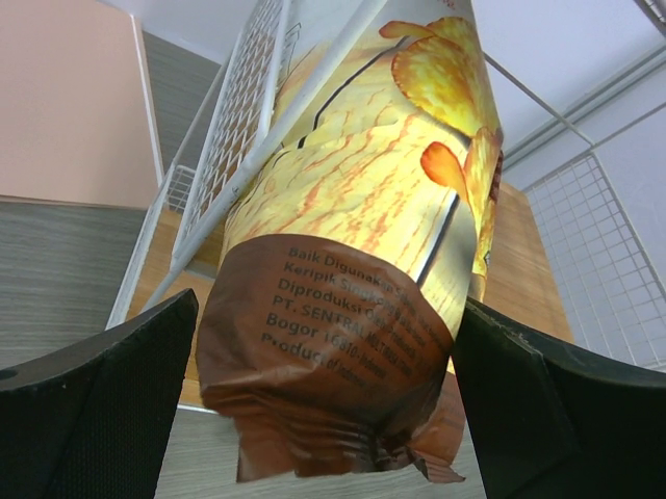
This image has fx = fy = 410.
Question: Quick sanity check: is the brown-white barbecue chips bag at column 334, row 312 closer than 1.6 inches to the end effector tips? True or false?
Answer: false

